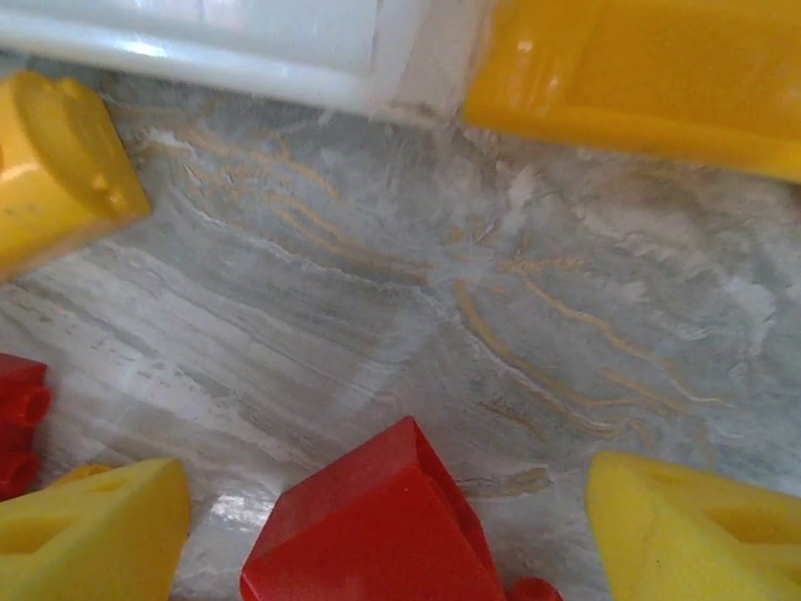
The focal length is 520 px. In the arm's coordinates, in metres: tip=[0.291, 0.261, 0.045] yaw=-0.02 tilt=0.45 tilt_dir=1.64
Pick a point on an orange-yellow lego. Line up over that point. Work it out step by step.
Orange-yellow lego: pixel (48, 180)
Going straight down, the gripper lands at: (387, 480)
Error right in the image ≈ -0.063 m
Error up in the image ≈ 0.057 m
Image right, in the arm's axes = (cos(yaw), sin(yaw)) = (cos(-0.02), sin(-0.02)) = (1.000, -0.020)
Image up, in the arm's axes = (-sin(yaw), cos(yaw)) = (0.020, 1.000)
Move = error right * image right + error up * image up = -0.063 * (1.000, -0.020) + 0.057 * (0.020, 1.000) = (-0.062, 0.058) m
New position = tip + move = (0.291, 0.261) + (-0.062, 0.058) = (0.229, 0.319) m
Length of the move = sqrt((-0.062)^2 + 0.058^2) = 0.085 m
Already lined up (within 0.02 m)? 0.085 >= 0.02, so no
